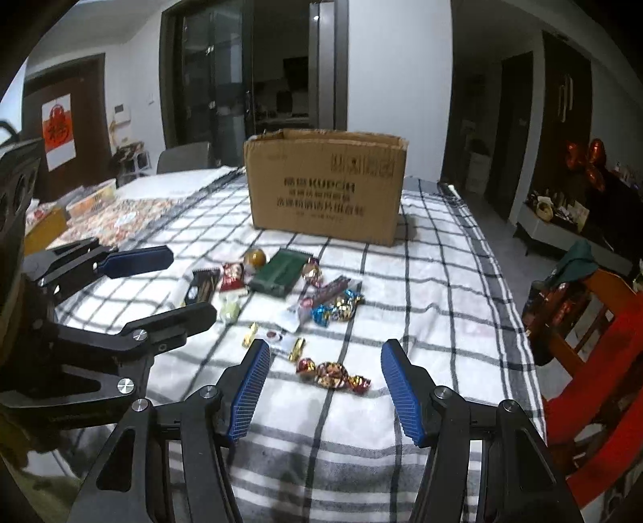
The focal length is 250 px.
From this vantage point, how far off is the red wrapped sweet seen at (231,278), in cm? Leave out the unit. 28.1
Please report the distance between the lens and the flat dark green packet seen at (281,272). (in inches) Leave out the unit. 11.8
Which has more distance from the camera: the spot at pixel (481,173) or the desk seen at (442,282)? spot at pixel (481,173)
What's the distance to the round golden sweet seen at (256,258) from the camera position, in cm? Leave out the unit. 31.5
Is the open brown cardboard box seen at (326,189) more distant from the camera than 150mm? yes
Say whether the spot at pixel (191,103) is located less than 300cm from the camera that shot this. yes
